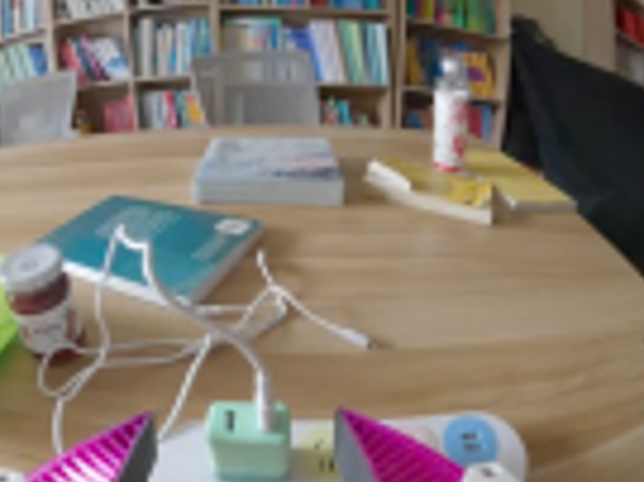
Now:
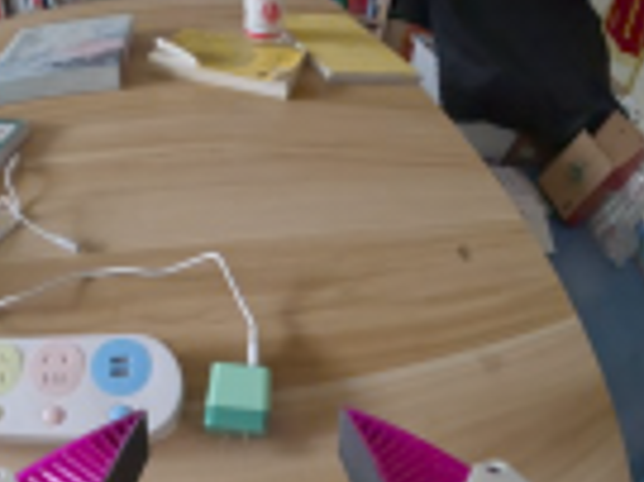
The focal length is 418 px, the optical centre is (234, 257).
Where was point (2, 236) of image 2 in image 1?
[270, 325]
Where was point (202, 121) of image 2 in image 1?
[432, 240]
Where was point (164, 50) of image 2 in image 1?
[378, 173]
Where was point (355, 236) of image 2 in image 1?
[581, 334]
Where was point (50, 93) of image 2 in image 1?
[269, 200]
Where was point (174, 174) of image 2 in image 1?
[429, 283]
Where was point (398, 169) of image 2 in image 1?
[589, 281]
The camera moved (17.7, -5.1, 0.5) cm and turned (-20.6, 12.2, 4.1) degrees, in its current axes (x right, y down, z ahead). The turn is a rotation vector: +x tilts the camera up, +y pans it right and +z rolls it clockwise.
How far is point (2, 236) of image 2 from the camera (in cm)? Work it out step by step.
Match in image 1: (270, 325)
Lens distortion: too large to triangulate
Depth by eye ≈ 36.1 cm
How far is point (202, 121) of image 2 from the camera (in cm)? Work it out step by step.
Match in image 1: (432, 240)
Lens distortion: too large to triangulate
Depth by eye ≈ 48.7 cm
